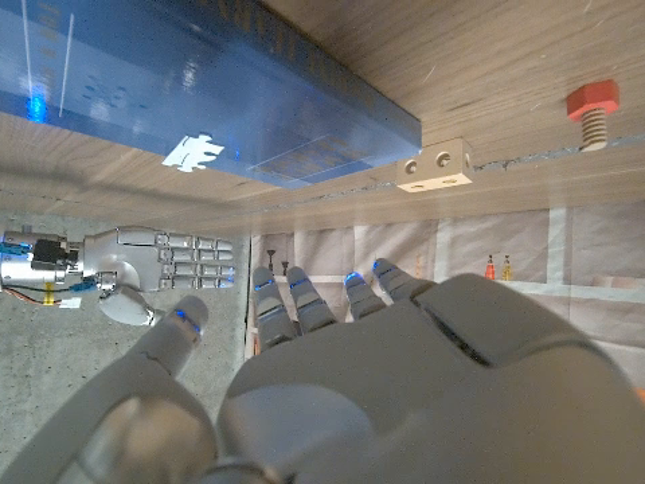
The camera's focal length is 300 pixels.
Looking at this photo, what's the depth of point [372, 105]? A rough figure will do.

Approx. 18 cm

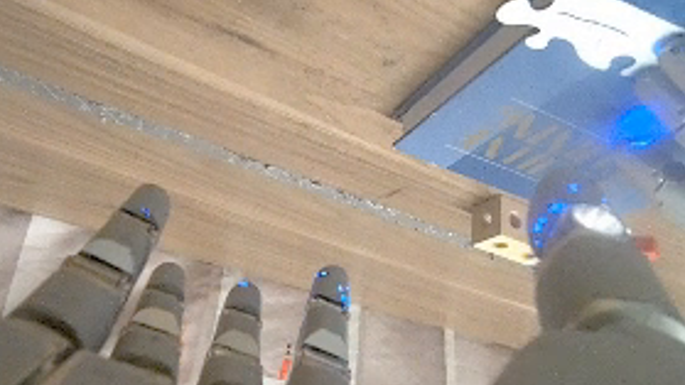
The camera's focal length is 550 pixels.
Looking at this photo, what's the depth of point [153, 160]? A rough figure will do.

Approx. 40 cm

